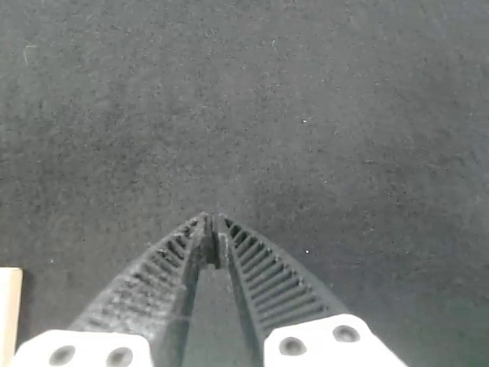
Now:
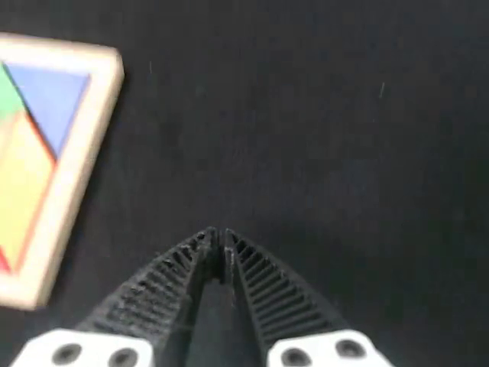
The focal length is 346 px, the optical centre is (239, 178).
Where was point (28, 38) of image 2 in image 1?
out of view
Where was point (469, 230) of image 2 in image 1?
out of view
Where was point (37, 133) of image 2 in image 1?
out of view
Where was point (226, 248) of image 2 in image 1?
on the gripper
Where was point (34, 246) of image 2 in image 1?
out of view
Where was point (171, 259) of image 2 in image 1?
on the gripper
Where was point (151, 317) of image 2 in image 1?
on the gripper
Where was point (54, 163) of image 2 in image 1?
out of view
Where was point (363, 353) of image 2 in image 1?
on the gripper
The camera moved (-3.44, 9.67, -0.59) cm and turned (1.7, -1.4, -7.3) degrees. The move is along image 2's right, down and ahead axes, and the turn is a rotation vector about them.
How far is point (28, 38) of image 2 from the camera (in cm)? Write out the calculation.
Same point in image 1: out of view, so can't triangulate
Depth ≈ 17.1 cm
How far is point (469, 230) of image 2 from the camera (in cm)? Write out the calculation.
Same point in image 1: out of view, so can't triangulate
Depth ≈ 14.5 cm
